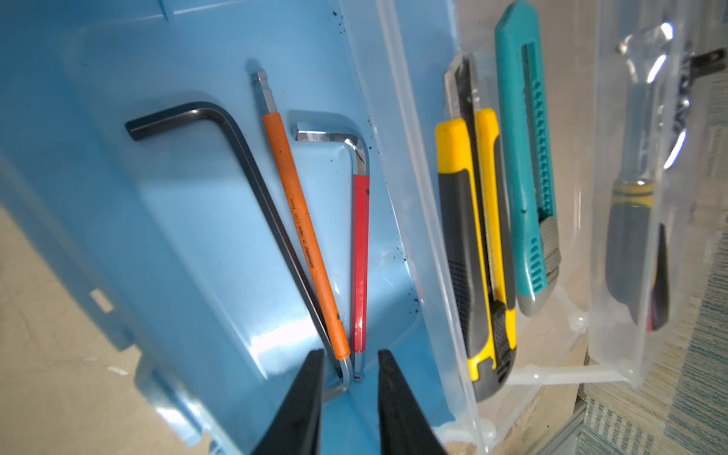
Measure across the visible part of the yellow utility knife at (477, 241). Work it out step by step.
Actual size ≈ 15.8 cm
Opposite edges: (458, 54), (493, 393)
Size in the image = √((493 - 458)² + (393 - 54)²) = 341 px
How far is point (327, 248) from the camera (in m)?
0.177
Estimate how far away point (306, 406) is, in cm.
6.8
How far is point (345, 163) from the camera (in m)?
0.172
